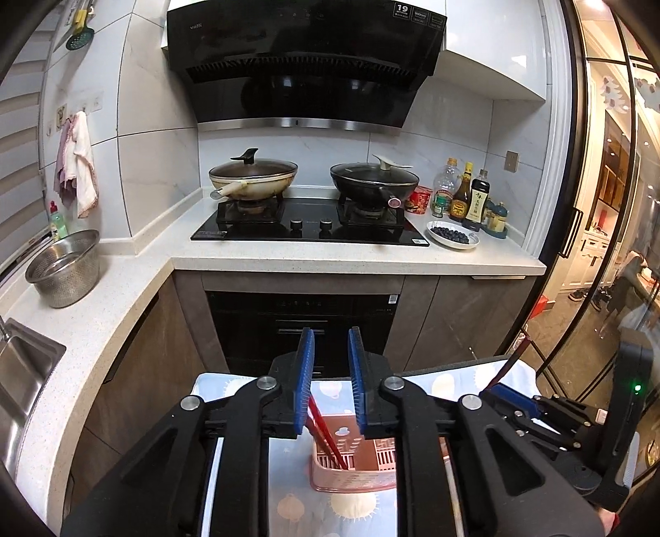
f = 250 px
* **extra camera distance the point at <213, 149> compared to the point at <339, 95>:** 17.1 centimeters
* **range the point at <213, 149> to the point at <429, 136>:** 102.4 centimeters
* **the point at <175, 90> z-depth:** 64.2 centimeters
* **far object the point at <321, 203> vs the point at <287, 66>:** the point at <321, 203>
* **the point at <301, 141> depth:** 102.1 centimeters
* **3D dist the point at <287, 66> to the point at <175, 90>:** 43.3 centimeters
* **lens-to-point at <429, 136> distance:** 103.9 centimeters
